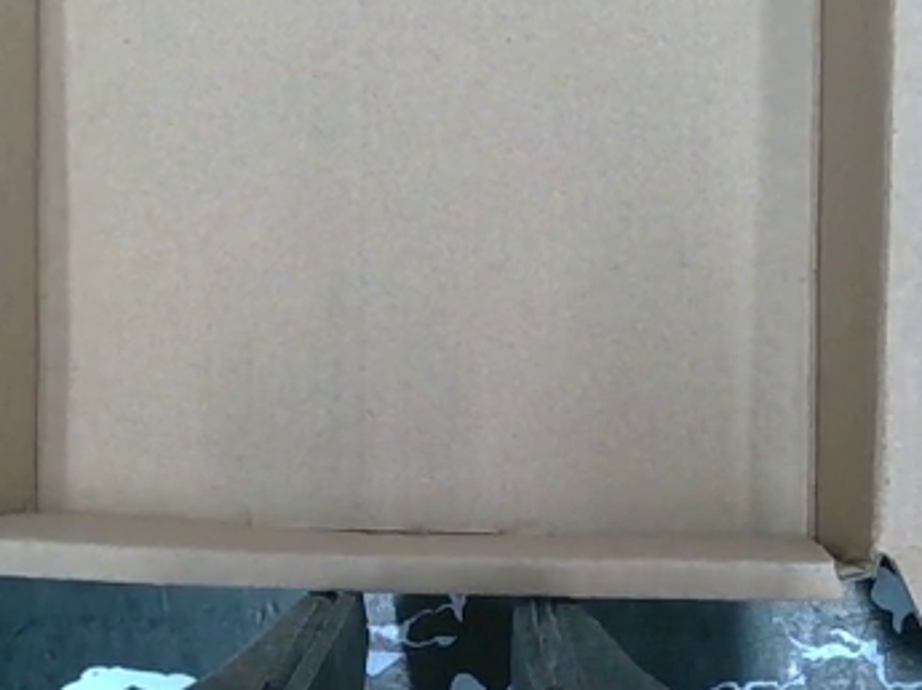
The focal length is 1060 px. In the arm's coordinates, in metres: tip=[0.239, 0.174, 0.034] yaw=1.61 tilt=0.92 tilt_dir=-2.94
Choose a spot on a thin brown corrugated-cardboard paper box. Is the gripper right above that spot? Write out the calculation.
Thin brown corrugated-cardboard paper box: at (517, 215)
Spot straight below the gripper: (458, 598)
Error right in the image: about 0.010 m
Error up in the image: about 0.061 m
Image right, in the arm's axes = (cos(yaw), sin(yaw)) = (cos(1.61), sin(1.61)) = (-0.039, 0.999)
Image up, in the arm's axes = (-sin(yaw), cos(yaw)) = (-0.999, -0.039)
Move = error right * image right + error up * image up = 0.010 * (-0.039, 0.999) + 0.061 * (-0.999, -0.039) = (-0.061, 0.008) m
Target = tip + move = (0.239, 0.174) + (-0.061, 0.008) = (0.178, 0.182) m
Distance to move = sqrt((-0.061)^2 + 0.008^2) = 0.062 m
Lined up (within 0.02 m)? 0.062 >= 0.02, so no
